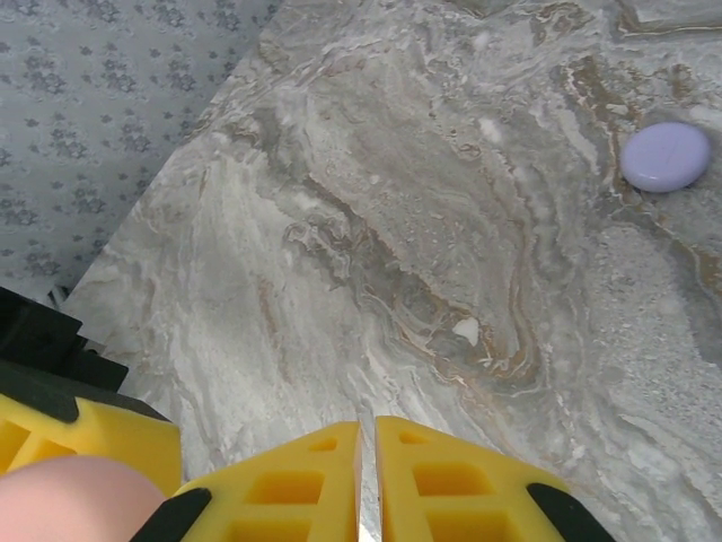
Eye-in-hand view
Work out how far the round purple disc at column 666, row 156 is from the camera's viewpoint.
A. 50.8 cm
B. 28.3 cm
B
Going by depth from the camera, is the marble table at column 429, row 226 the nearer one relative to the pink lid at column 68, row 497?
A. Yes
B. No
B
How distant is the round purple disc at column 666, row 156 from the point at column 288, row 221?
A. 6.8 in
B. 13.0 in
B
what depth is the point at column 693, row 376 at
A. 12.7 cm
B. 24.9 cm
B
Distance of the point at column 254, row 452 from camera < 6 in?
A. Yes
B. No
B
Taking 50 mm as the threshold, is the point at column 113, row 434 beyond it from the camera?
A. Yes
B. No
A
